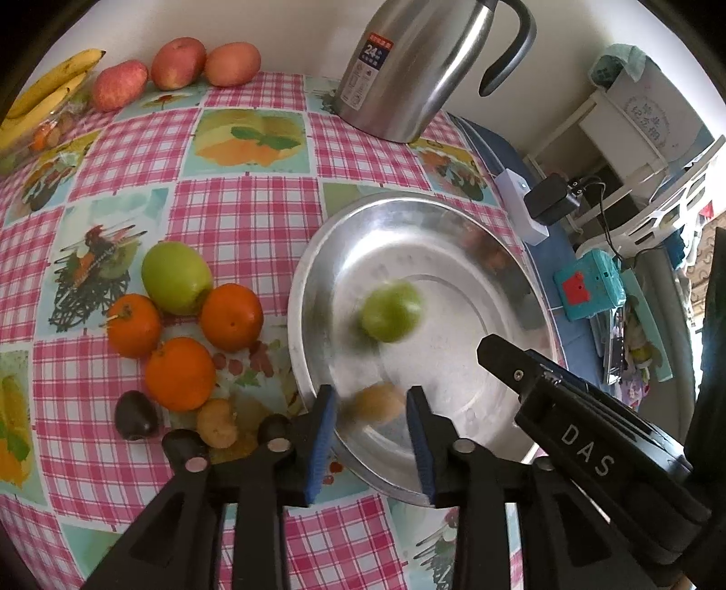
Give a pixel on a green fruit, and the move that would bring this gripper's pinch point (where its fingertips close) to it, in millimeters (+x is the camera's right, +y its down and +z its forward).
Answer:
[392, 311], offset (14, -40, 33)

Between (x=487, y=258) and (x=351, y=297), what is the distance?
143 mm

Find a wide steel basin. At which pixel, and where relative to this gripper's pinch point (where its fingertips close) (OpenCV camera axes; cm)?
(508, 267), offset (13.6, -8.5, 11.1)

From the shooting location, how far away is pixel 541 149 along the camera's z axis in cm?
46.6

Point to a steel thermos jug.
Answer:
(408, 67)

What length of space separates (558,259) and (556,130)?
359mm

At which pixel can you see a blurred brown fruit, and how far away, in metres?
(377,402), 0.168 metres

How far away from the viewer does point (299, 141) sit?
227mm

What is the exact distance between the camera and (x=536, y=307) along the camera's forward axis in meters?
0.23

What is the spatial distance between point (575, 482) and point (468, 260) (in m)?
0.22

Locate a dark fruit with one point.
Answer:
(135, 415)

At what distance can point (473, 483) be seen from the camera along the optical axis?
6.0 cm

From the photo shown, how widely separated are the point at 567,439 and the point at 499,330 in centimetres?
19.5

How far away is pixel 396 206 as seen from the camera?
0.21m

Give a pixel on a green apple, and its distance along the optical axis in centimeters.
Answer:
[175,277], 12.2 centimeters

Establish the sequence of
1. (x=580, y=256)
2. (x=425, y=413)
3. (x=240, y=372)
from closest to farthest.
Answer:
(x=425, y=413) < (x=240, y=372) < (x=580, y=256)

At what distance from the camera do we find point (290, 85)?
0.872 feet

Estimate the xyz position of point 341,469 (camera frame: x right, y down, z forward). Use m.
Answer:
(-0.016, 0.092, 0.154)

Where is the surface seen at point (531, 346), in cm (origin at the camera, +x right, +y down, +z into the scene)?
(15.6, 2.6, 23.3)

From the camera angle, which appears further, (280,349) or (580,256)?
(580,256)

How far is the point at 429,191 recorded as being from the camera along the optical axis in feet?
0.89

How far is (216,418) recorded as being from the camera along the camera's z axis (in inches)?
4.70

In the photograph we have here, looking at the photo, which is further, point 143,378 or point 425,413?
point 143,378
